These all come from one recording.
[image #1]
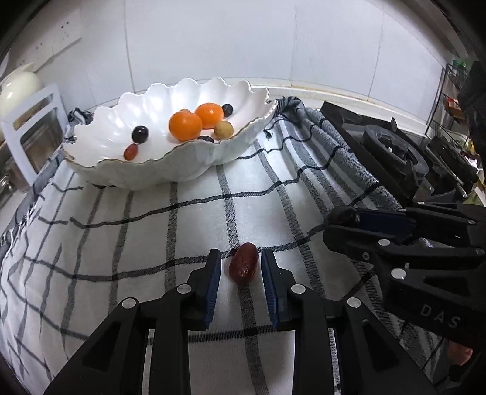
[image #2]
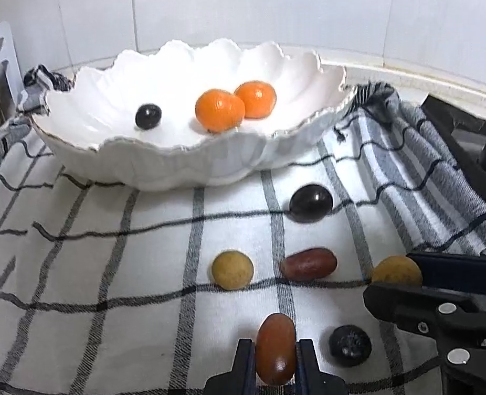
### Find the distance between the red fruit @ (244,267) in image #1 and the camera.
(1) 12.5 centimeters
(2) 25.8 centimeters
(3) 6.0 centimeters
(1)

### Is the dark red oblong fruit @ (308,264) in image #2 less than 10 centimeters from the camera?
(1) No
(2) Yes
(1)

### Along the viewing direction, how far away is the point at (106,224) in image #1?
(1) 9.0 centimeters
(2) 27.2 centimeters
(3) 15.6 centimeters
(3)

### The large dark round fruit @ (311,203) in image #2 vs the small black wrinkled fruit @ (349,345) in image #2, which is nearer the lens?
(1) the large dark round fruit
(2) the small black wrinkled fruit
(2)

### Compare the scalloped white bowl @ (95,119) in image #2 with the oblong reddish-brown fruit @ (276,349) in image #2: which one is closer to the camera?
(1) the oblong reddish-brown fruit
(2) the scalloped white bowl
(1)

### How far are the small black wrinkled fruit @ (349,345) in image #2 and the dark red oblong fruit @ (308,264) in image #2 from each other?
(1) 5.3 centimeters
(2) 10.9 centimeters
(1)

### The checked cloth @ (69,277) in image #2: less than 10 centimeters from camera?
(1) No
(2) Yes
(1)

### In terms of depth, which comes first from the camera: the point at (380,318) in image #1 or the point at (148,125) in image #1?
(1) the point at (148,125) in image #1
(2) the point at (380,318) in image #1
(2)

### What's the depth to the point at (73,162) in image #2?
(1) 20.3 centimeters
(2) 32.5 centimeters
(1)

